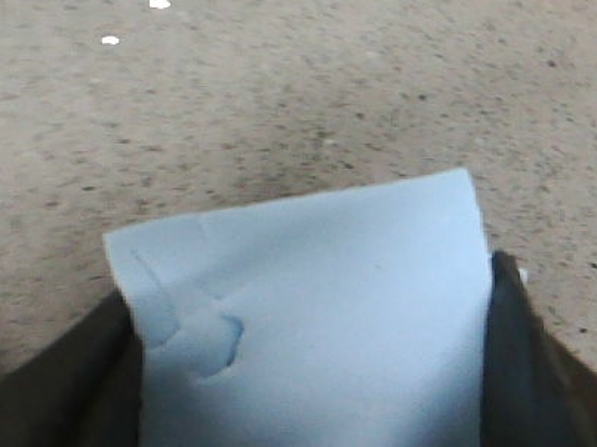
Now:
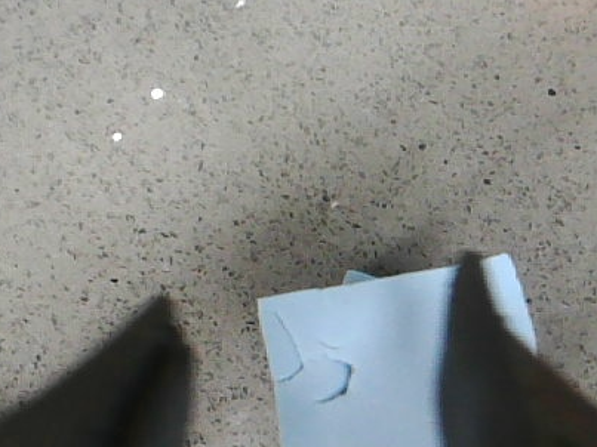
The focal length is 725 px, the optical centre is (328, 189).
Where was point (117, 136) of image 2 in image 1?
[111, 39]
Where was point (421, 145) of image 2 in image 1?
[421, 96]
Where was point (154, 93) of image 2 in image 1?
[155, 2]
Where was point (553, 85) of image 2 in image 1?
[553, 56]
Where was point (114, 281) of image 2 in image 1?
[88, 190]
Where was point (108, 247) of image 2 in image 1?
[86, 153]
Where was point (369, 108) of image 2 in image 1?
[375, 52]
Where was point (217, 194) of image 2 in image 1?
[209, 114]
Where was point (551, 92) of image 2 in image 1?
[551, 63]
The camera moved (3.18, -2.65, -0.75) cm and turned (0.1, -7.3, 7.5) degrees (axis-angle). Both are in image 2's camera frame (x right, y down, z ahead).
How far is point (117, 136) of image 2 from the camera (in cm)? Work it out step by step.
Match in image 1: (111, 39)
Lens distortion: small
Corrected for the turn = (111, 39) rotated by (-0.1, 7.3, -7.5) degrees = (191, 68)
Disparity in x = 191 - 117 = 74 px
Pixels from centre = 191 - 328 = -137 px
Depth = (focal length · move right - pixels from centre · move ahead) / disparity = (725 · 3.18 - (-137) · (-0.75)) / 74 = (2305.5 - 102.75) / 74 = 2202.75 / 74 = 29.8 cm
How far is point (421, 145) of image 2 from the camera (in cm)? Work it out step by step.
Match in image 1: (421, 96)
Lens distortion: small
Corrected for the turn = (421, 96) rotated by (-0.1, 7.3, -7.5) degrees = (503, 77)
Disparity in x = 503 - 421 = 82 px
Pixels from centre = 503 - 328 = 175 px
Depth = (focal length · move right - pixels from centre · move ahead) / disparity = (725 · 3.18 - 175 · (-0.75)) / 82 = (2305.5 - (-131.25)) / 82 = 2436.75 / 82 = 29.7 cm
